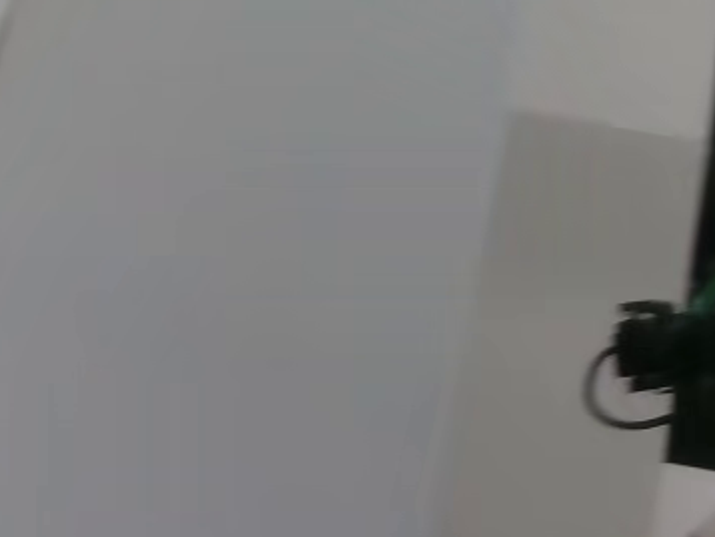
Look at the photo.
Operator: So how far is point (536, 212) from point (116, 202) (centimetres)?
Robot: Straight line: 104 cm.
Operator: what is distance between point (622, 110) and point (330, 402)
I need it in centimetres.
Robot: About 118 cm apart.
Operator: At what distance from the camera does point (120, 216) appear (centimetres)?
Robot: Looks like 86 cm.
